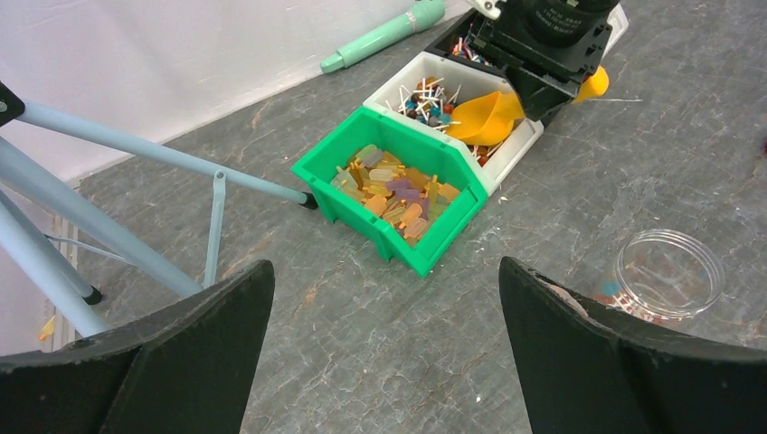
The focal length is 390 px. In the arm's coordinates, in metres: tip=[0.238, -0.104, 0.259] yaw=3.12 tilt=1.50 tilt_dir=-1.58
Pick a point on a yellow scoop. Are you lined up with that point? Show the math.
Yellow scoop: pixel (486, 115)
Where the gripper would land if it went straight down: (436, 398)
Offset right in the image: about 0.083 m
Offset up in the image: about 0.271 m
Image right, in the arm's axes = (cos(yaw), sin(yaw)) = (cos(3.12), sin(3.12)) = (-1.000, 0.022)
Image up, in the arm's axes = (-sin(yaw), cos(yaw)) = (-0.022, -1.000)
Move = offset right * image right + offset up * image up = 0.083 * (-1.000, 0.022) + 0.271 * (-0.022, -1.000) = (-0.089, -0.269) m
Goal = tip + move = (0.238, -0.104) + (-0.089, -0.269) = (0.149, -0.373) m
Length of the move = sqrt((-0.089)^2 + (-0.269)^2) = 0.283 m
Lined up (within 0.02 m)? 0.283 >= 0.02, so no
